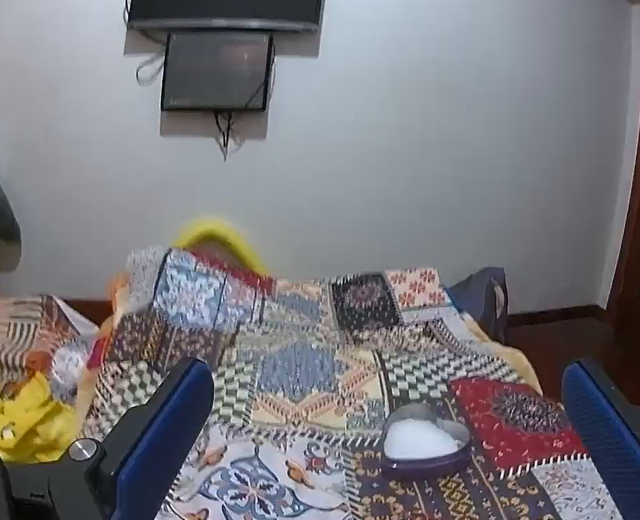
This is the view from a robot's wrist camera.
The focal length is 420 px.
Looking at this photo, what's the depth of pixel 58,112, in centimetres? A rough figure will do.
Approx. 137 cm.

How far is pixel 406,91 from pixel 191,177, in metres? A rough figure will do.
Approx. 0.92 m.

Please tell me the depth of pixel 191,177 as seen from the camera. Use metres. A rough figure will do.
Approx. 1.54 m.

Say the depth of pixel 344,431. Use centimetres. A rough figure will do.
Approx. 47 cm.

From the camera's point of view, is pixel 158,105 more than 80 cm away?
Yes.

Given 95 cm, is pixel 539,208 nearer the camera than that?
No.

